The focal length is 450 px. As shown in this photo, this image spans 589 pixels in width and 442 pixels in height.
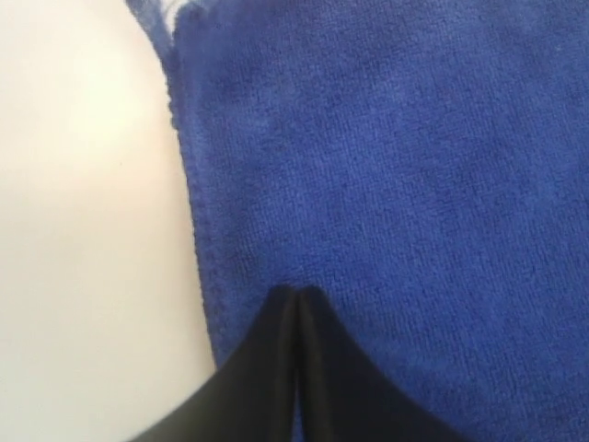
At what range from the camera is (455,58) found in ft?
0.441

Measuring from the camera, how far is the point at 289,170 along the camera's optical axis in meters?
0.127

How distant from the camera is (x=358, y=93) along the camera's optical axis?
13.1cm

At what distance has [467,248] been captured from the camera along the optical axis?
0.125 metres

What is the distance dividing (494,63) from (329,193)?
63 millimetres

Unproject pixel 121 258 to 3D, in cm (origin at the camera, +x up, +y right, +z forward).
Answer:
(-1.6, -4.9, 12.9)

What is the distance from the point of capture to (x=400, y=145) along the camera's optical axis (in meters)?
0.129

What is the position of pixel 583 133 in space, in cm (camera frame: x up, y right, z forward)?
(2.0, 8.4, 13.2)

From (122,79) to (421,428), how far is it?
0.404 feet

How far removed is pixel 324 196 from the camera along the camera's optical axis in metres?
0.126

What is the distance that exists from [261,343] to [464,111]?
0.089 m

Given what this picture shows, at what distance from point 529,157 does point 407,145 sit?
0.035 m

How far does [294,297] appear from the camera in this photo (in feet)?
0.354

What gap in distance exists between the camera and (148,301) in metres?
0.127

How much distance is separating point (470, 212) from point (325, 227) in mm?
41

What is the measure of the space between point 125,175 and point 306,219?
5.5cm

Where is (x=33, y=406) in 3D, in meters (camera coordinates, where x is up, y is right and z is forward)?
(-0.055, -0.070, 0.123)

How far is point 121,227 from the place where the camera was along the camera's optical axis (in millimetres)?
130
